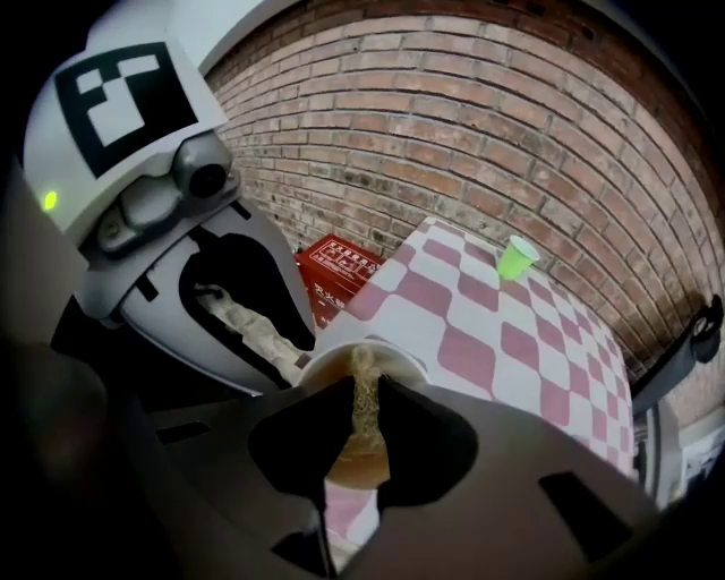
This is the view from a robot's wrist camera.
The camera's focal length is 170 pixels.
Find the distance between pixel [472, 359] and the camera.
0.198 m
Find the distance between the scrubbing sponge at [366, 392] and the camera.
0.102 m
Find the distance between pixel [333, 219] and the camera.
0.672 m
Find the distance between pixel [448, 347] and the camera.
0.208 m
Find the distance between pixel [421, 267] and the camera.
0.303 m
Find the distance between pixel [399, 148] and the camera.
0.380 m
